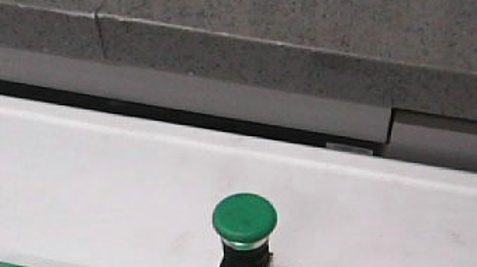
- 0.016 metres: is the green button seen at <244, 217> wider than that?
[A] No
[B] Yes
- [B] Yes
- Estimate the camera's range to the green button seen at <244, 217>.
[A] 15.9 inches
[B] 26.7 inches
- [A] 15.9 inches
